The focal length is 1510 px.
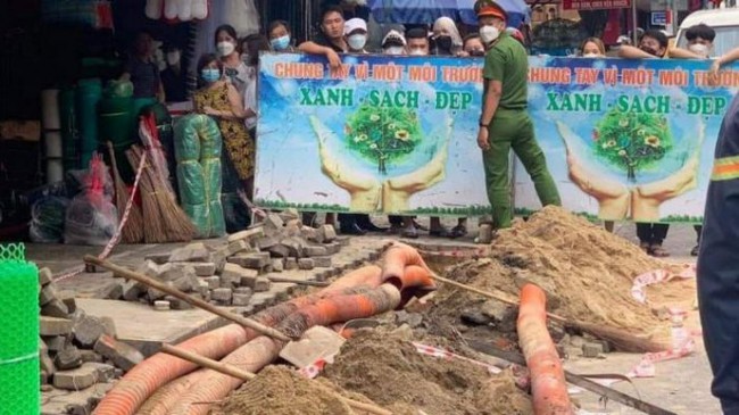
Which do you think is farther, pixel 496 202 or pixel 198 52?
pixel 198 52

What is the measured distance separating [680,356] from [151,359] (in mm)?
3764

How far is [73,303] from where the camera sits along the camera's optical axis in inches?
317

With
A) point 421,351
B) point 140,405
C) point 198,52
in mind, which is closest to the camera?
point 140,405

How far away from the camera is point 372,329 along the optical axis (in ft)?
27.0

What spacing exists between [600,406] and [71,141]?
6.79m

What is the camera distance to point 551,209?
475 inches

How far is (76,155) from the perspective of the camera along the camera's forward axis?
13375mm

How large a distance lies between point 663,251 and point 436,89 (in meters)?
2.55

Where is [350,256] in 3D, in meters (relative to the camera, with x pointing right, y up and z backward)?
(-0.15, -0.40, -12.40)

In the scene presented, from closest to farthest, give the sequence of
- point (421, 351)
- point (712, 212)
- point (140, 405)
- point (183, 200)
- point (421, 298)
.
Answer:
point (712, 212), point (140, 405), point (421, 351), point (421, 298), point (183, 200)

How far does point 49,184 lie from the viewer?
43.1 ft

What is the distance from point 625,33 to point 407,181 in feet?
64.6

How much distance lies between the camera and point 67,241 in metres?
12.6

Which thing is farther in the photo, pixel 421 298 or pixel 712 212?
pixel 421 298

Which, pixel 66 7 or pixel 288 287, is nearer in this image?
pixel 288 287

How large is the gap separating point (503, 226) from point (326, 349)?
556 cm

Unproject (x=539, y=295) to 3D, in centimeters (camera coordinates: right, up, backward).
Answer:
(111, -57, -981)

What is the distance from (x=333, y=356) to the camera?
769 centimetres

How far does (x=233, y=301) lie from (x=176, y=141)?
369cm

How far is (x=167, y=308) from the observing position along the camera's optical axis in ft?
30.4

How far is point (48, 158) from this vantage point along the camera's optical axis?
1342 centimetres

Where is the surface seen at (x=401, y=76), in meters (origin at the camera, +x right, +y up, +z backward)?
(0.29, 1.18, -13.65)
